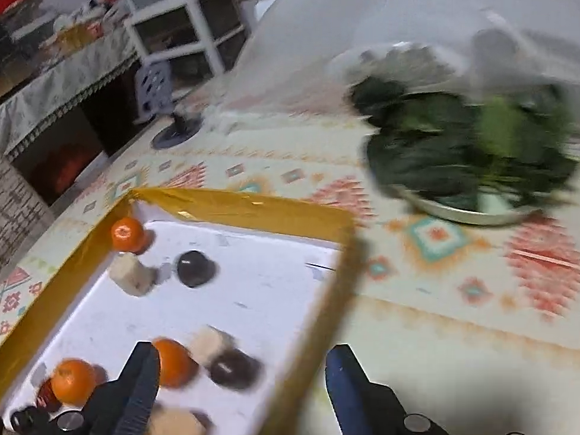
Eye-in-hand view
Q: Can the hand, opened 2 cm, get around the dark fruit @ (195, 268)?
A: No
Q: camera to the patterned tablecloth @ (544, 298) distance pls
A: About 180 mm
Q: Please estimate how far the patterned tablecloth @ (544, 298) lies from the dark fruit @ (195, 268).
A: About 257 mm
